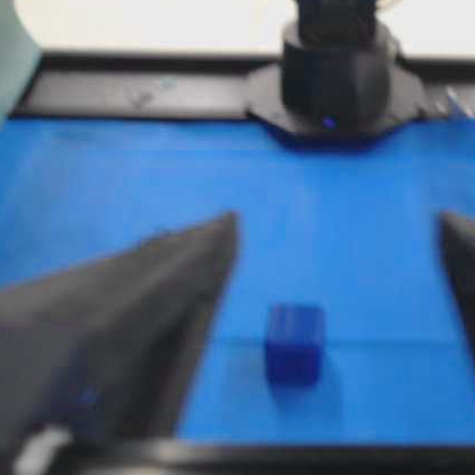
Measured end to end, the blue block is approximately 0.056 m.
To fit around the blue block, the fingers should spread 0.039 m.
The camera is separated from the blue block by 0.473 m.
